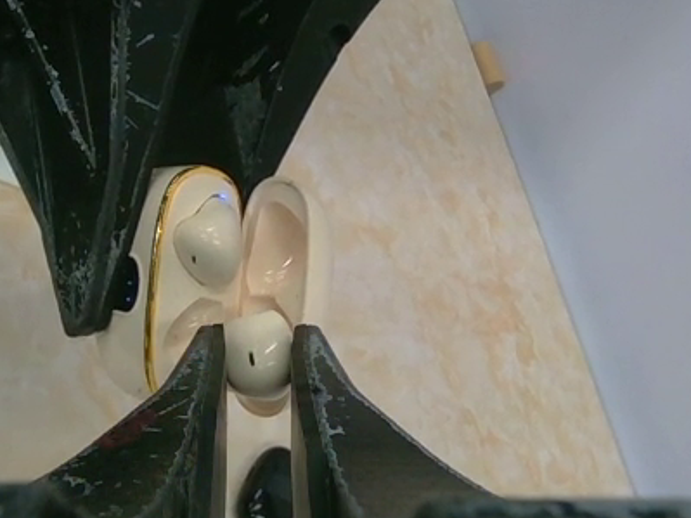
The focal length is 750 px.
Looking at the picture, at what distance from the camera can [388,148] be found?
63.2 centimetres

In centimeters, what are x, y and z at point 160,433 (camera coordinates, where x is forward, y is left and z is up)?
(9.0, 2.3, -2.1)

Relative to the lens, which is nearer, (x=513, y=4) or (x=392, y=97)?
(x=392, y=97)

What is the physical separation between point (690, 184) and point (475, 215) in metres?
0.181

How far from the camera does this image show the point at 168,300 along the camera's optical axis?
0.154m

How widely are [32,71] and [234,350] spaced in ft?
0.275

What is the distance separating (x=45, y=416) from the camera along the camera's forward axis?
366 mm

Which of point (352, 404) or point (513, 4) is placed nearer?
point (352, 404)

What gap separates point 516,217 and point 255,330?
59.4cm

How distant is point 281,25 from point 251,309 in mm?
66

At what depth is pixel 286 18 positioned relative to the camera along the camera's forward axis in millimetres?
170

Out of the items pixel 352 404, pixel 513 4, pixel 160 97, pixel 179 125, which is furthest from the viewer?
pixel 513 4

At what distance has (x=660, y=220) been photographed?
676 millimetres

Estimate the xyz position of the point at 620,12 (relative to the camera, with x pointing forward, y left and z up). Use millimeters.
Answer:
(707, -253, 228)

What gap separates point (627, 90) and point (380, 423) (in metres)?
0.679

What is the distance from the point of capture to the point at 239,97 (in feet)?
0.586

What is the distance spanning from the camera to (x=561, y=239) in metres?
0.745

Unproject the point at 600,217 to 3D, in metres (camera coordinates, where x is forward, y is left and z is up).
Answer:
(0.717, -0.235, 0.039)

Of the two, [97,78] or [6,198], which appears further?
[6,198]

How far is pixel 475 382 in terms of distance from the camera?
1.906 feet

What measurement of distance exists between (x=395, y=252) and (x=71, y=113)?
0.436 metres

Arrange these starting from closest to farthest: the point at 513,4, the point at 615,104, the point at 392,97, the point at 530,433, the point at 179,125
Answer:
the point at 179,125 → the point at 530,433 → the point at 392,97 → the point at 615,104 → the point at 513,4

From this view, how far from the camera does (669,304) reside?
669 mm
